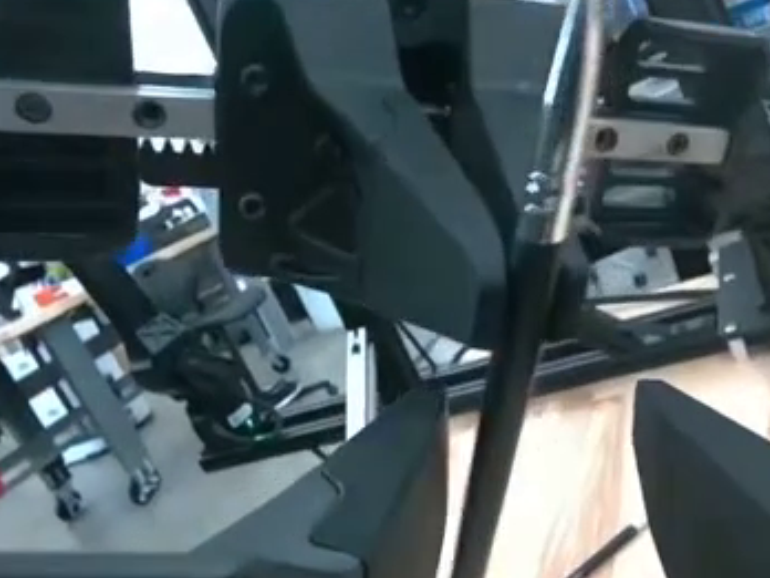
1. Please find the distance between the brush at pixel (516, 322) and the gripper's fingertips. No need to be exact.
18 mm
